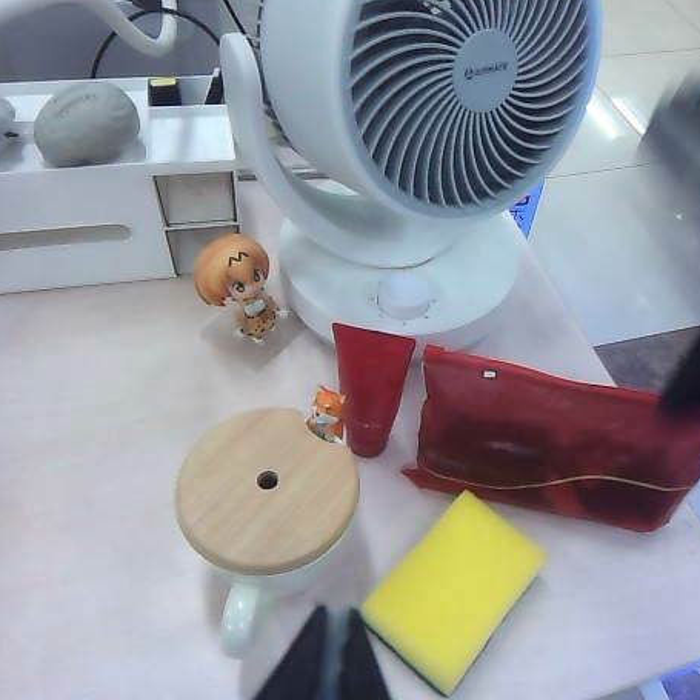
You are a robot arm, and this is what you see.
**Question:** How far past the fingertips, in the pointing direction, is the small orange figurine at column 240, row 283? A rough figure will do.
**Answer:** 16 inches

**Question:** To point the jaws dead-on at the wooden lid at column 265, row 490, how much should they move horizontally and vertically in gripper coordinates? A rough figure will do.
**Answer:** left 3 inches; down 8 inches

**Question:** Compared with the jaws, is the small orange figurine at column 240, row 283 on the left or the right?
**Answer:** left

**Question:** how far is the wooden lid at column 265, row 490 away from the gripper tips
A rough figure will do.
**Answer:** 13 inches

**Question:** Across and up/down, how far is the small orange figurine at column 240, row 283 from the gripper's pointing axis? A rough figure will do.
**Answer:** left 5 inches; down 5 inches

